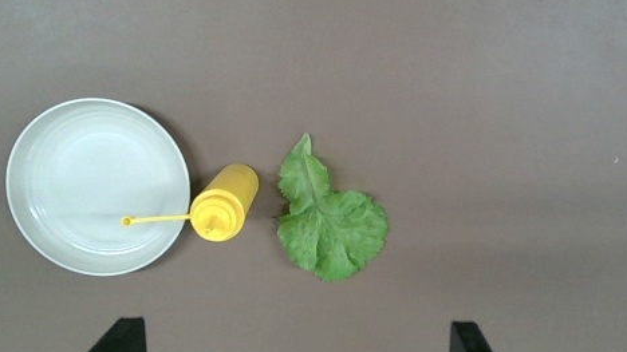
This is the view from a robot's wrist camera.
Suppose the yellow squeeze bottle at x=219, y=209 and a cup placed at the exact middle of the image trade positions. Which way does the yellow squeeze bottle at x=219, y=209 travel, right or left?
right
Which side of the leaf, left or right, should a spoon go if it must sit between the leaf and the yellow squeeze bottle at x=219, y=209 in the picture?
left
